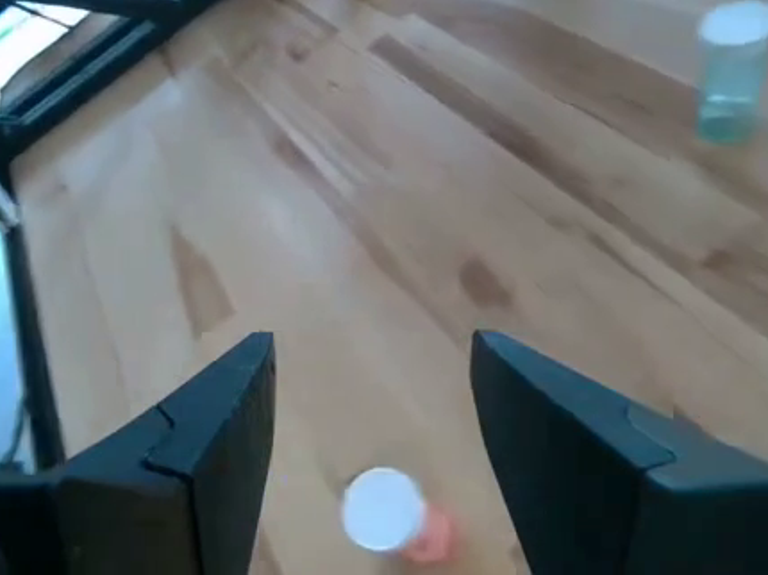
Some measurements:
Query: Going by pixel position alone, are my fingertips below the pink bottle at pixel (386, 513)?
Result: no
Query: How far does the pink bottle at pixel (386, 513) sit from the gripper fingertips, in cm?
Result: 11.0 centimetres
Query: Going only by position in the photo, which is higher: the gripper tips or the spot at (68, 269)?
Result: the spot at (68, 269)
